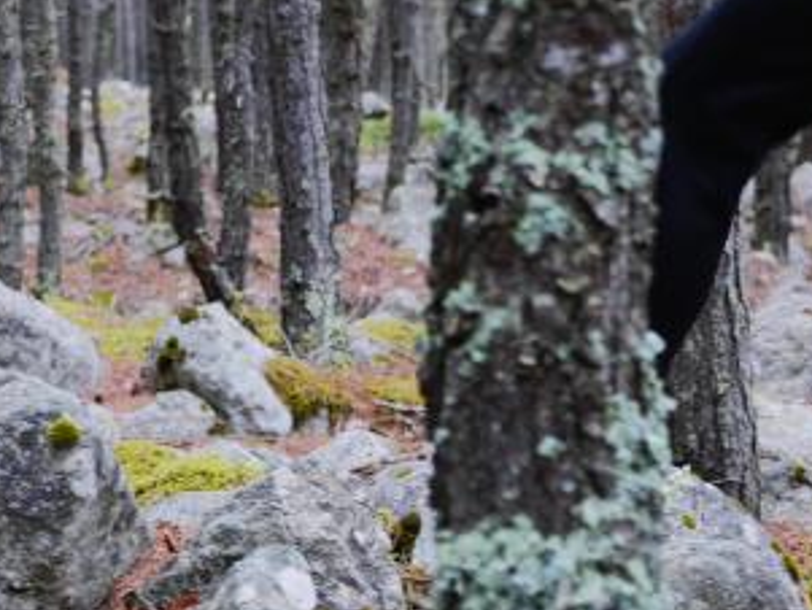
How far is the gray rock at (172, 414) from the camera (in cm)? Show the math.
Opposite edges: (116, 418), (217, 418)
Actual span: about 41.6 cm
Span in the image = 217 - 116 = 101 px
Focal length: about 1360 px
Depth = focal length * actual span / span in the image = 1360 * 41.6 / 101 = 560.2 cm
